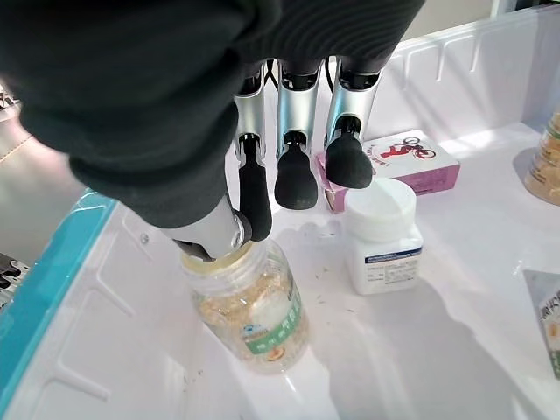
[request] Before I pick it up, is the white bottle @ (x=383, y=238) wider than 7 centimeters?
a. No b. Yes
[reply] a
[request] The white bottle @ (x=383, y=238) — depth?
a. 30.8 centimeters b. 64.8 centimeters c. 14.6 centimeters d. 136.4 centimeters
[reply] c
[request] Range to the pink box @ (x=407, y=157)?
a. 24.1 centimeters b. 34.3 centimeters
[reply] a
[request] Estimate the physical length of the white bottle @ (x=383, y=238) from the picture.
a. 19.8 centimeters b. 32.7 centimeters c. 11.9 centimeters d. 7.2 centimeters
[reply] d
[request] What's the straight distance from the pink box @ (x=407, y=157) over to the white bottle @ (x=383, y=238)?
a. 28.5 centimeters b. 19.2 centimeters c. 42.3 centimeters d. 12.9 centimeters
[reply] d
